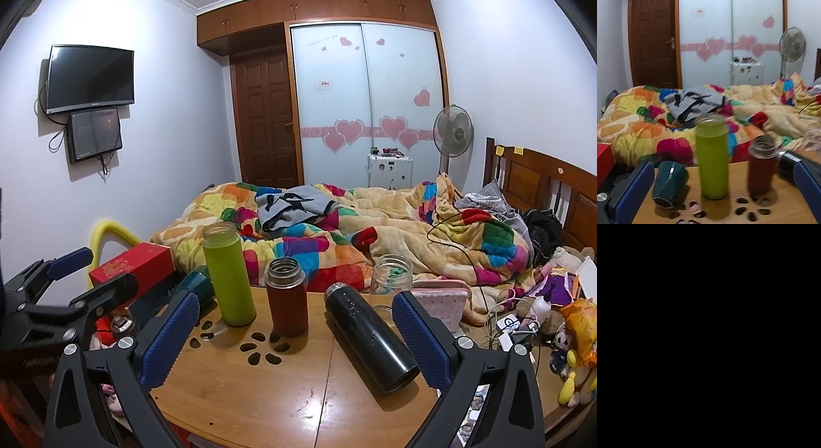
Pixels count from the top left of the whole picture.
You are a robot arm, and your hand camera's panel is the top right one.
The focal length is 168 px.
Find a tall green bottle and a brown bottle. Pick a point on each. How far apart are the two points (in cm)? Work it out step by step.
Tall green bottle: at (712, 156), depth ≈ 28.8 cm
Brown bottle: at (761, 165), depth ≈ 30.8 cm
Offset across the image ≈ 9.5 cm
Depth offset = 30.8 - 28.8 = 2.0 cm
Distance = √(offset across the image² + depth offset²) = √(9.5² + 2.0²) = 9.7 cm
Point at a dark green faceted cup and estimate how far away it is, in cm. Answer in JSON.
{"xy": [669, 186], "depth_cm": 29.2}
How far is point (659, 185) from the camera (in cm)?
28.9
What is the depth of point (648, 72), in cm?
262.5
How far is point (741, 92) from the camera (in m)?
1.26
